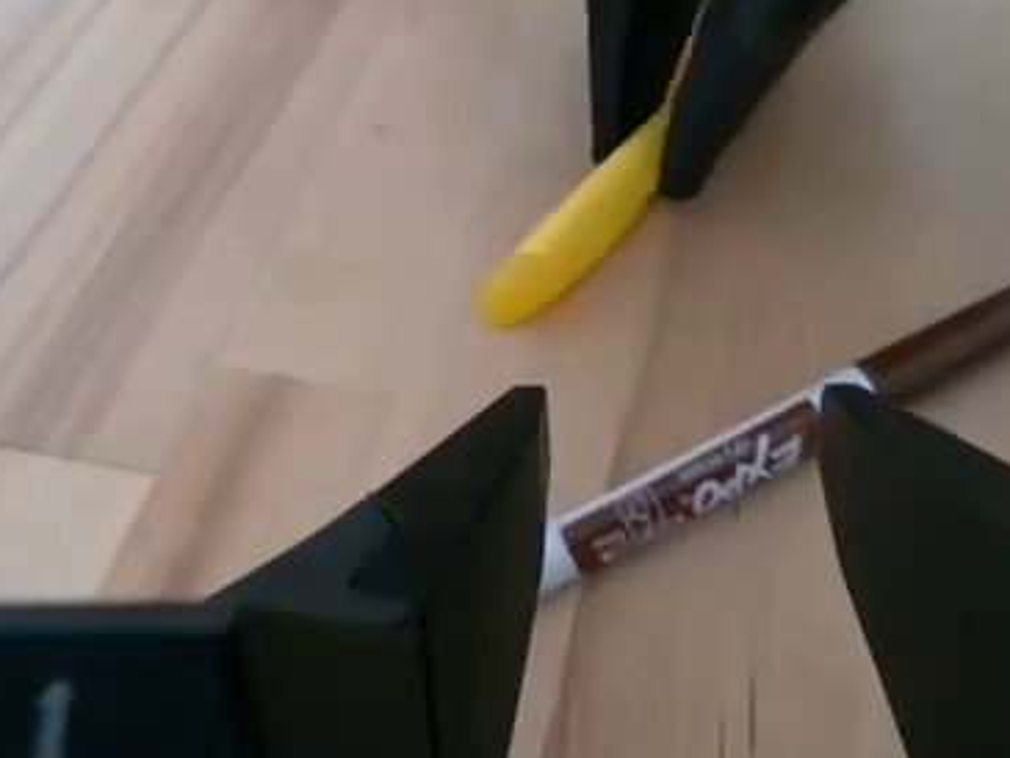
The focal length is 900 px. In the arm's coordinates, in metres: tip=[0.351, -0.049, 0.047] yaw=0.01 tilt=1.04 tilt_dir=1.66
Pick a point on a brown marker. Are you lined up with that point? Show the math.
Brown marker: at (759, 452)
Where the gripper would land if lowered vertically: (715, 588)
Gap right in the image: about 0.009 m
Gap up in the image: about 0.021 m
Image right, in the arm's axes = (cos(yaw), sin(yaw)) = (cos(0.01), sin(0.01)) = (1.000, 0.010)
Image up, in the arm's axes = (-sin(yaw), cos(yaw)) = (-0.010, 1.000)
Move = gap right * image right + gap up * image up = 0.009 * (1.000, 0.010) + 0.021 * (-0.010, 1.000) = (0.009, 0.021) m
New position = tip + move = (0.351, -0.049) + (0.009, 0.021) = (0.360, -0.028) m
Length of the move = sqrt(0.009^2 + 0.021^2) = 0.023 m
Lined up (within 0.02 m)? 0.023 >= 0.02, so no
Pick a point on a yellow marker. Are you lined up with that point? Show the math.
Yellow marker: at (568, 244)
Where the gripper would land if lowered vertically: (715, 588)
Gap right in the image: about -0.024 m
Gap up in the image: about 0.069 m
Image right, in the arm's axes = (cos(yaw), sin(yaw)) = (cos(0.01), sin(0.01)) = (1.000, 0.010)
Image up, in the arm's axes = (-sin(yaw), cos(yaw)) = (-0.010, 1.000)
Move = gap right * image right + gap up * image up = -0.024 * (1.000, 0.010) + 0.069 * (-0.010, 1.000) = (-0.025, 0.069) m
New position = tip + move = (0.351, -0.049) + (-0.025, 0.069) = (0.326, 0.020) m
Length of the move = sqrt((-0.025)^2 + 0.069^2) = 0.073 m
Lined up (within 0.02 m)? 0.073 >= 0.02, so no
